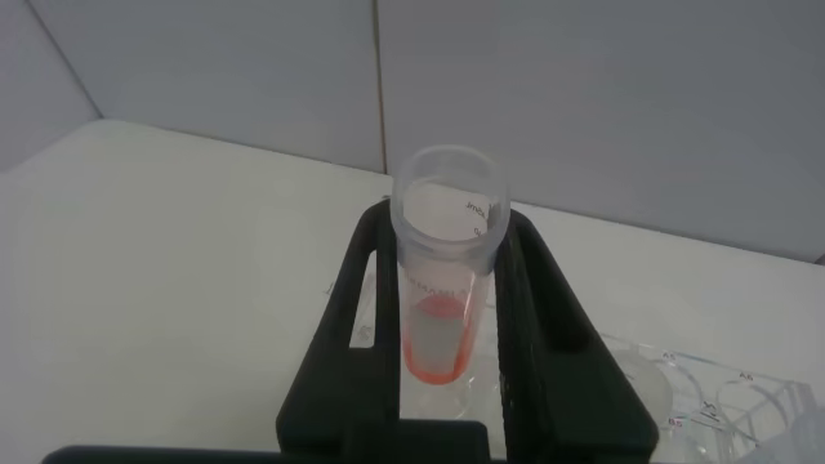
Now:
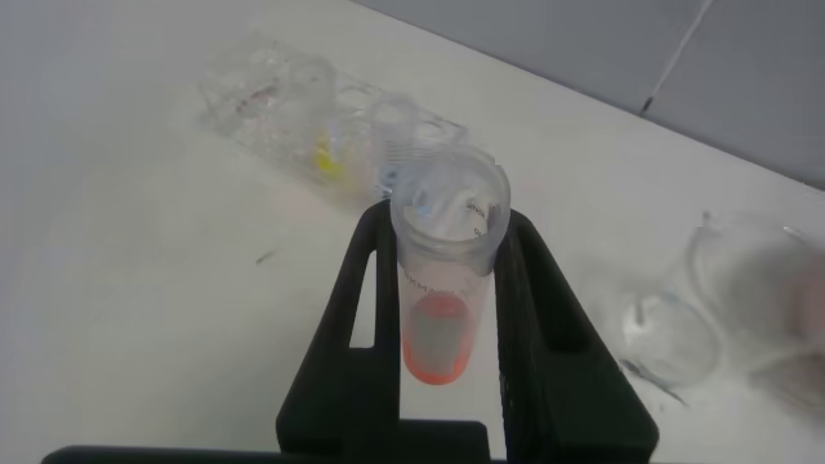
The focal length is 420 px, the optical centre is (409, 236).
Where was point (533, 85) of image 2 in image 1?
[683, 249]
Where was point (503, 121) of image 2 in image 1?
[692, 308]
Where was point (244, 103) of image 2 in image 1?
hidden
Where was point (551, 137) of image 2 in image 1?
[762, 317]
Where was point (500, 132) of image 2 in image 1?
[702, 325]
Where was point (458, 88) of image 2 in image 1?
[605, 271]
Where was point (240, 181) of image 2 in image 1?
out of view
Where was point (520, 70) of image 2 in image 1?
[654, 231]
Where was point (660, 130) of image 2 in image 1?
out of view
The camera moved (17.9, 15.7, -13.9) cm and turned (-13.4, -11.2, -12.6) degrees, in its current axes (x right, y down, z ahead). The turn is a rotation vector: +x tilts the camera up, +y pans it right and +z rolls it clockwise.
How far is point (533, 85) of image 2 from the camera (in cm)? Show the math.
Match in image 1: (683, 249)
Lens distortion: small
Without the rotation = (683, 249) rotated by (13.4, 11.2, 12.6) degrees = (820, 225)
Shift in x = 820 - 533 = 287 px
Pixels from centre = 820 - 409 = 411 px
Depth = (focal length × move right - pixels from centre × move ahead) / shift = (420 × 17.9 - 411 × (-13.9)) / 287 = (7518 - (-5712.9)) / 287 = 13230.9 / 287 = 46.1 cm
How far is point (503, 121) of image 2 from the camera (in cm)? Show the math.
Match in image 1: (692, 308)
Lens distortion: small
Without the rotation = (692, 308) rotated by (13.4, 11.2, 12.6) degrees = (802, 291)
Shift in x = 802 - 503 = 299 px
Pixels from centre = 802 - 409 = 393 px
Depth = (focal length × move right - pixels from centre × move ahead) / shift = (420 × 17.9 - 393 × (-13.9)) / 299 = (7518 - (-5462.7)) / 299 = 12980.7 / 299 = 43.4 cm
